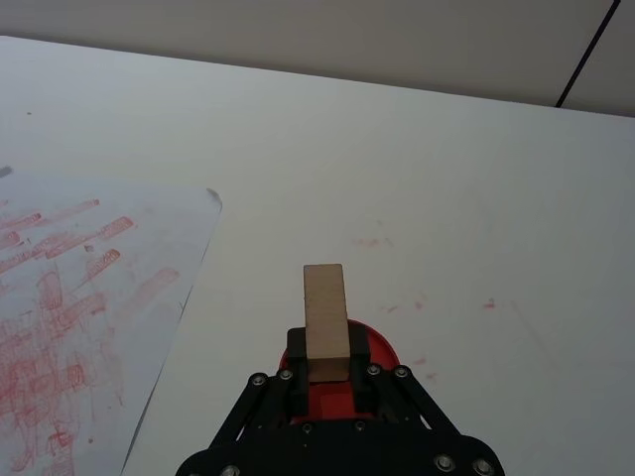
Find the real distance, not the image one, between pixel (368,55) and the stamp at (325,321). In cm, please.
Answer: roughly 27.4 cm
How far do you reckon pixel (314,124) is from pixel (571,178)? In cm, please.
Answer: roughly 20.1 cm
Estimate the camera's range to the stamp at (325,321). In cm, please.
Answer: roughly 16.2 cm
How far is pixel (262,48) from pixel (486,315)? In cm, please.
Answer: roughly 30.8 cm
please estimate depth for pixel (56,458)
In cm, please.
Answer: roughly 18.4 cm
